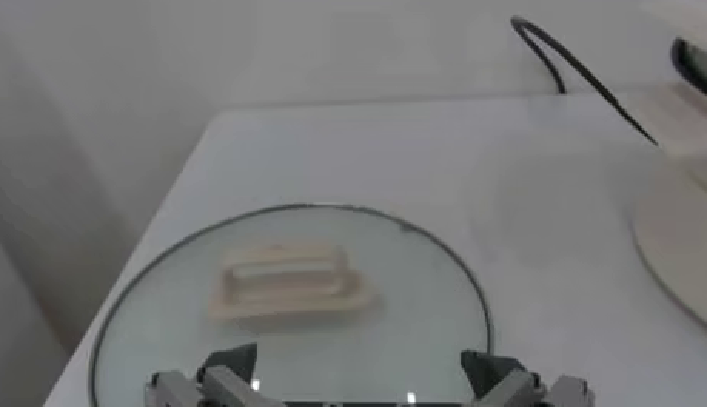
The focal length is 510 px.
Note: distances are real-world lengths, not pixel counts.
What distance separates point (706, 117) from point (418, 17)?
38.2 centimetres

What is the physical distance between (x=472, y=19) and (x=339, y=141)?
0.711 feet

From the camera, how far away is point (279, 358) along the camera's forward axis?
33.6cm

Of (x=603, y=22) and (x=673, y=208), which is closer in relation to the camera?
(x=673, y=208)

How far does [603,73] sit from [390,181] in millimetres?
341

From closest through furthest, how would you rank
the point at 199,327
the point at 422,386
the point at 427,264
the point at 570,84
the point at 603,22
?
the point at 422,386 → the point at 199,327 → the point at 427,264 → the point at 603,22 → the point at 570,84

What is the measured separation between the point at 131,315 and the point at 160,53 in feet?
1.294

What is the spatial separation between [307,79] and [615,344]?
47.5 cm

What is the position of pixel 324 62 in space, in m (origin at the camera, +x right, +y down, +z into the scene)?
(-0.038, -0.177, 0.652)

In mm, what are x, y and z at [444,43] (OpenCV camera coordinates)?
(111, -194, 638)

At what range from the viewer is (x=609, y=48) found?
641mm

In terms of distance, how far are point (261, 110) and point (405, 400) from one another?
469 mm

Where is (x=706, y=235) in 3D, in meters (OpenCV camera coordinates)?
(0.225, 0.020, 0.329)

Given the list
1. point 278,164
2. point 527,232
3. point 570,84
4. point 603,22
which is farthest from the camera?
point 570,84

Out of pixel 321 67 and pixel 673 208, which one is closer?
pixel 673 208

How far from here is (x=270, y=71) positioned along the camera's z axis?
0.659 meters

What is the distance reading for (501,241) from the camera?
17.04 inches

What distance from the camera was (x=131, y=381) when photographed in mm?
322

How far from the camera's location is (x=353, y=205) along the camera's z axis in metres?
0.486

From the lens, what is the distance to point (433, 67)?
0.655 m

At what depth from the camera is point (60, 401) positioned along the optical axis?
12.52 inches

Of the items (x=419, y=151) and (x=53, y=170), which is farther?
(x=53, y=170)

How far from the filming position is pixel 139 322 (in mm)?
365
